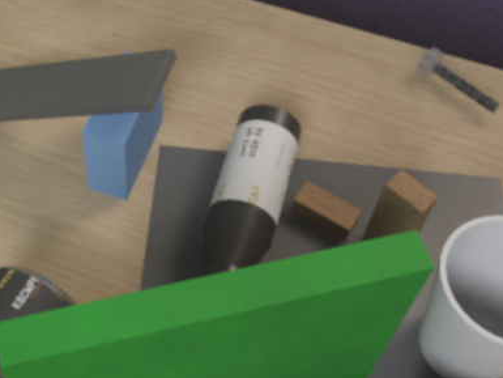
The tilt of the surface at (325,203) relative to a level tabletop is 0 deg.
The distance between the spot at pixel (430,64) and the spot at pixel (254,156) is 0.19 m.
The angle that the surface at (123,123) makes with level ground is 0 deg.
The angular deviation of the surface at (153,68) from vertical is 62 deg.
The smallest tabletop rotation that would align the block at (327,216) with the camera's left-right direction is 31 deg.
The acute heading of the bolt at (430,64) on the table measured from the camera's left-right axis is 44 deg.
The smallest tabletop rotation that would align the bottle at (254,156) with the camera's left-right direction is 76 deg.
